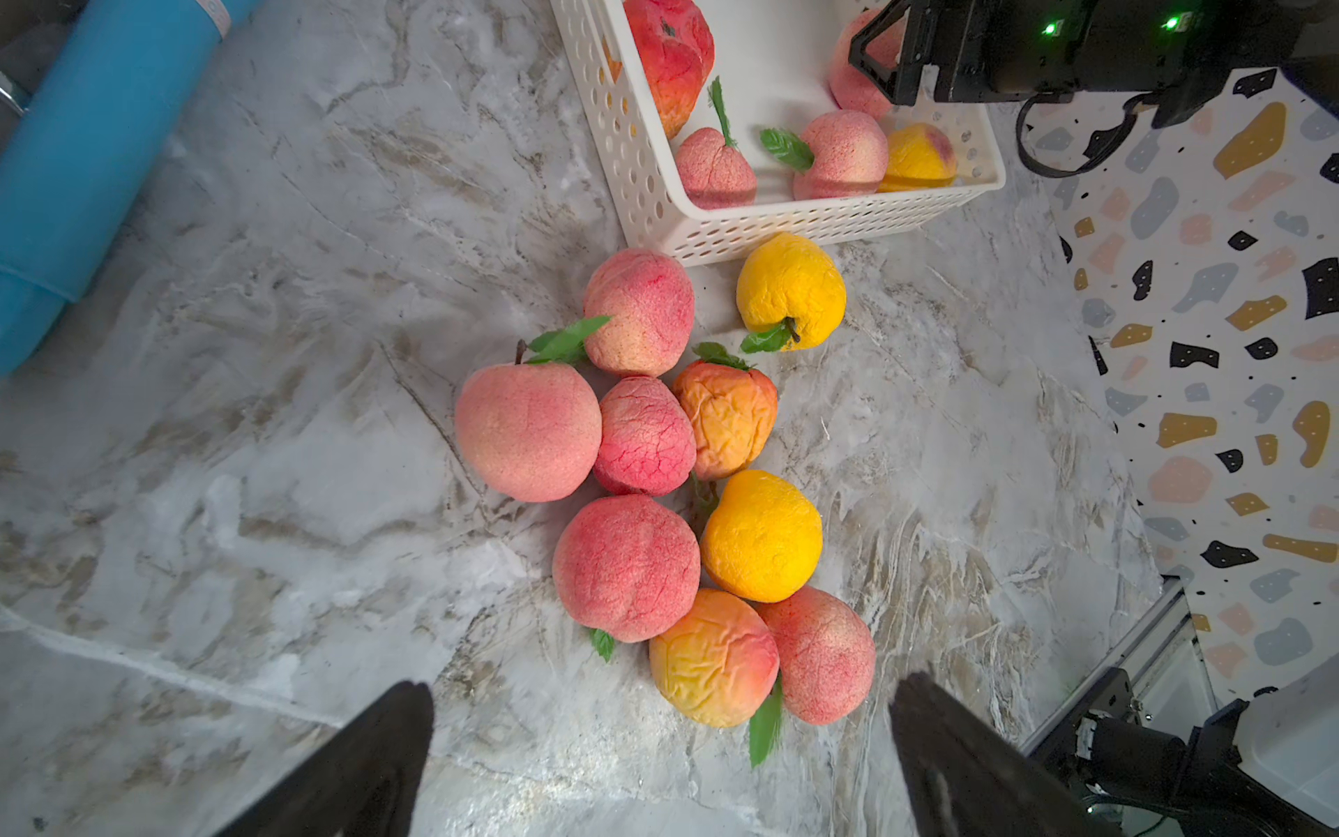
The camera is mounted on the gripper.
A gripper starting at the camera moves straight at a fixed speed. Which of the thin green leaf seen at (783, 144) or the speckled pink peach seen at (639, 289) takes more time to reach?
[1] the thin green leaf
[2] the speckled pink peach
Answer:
1
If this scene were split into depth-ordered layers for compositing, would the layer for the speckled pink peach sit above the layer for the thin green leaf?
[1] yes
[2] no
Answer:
1
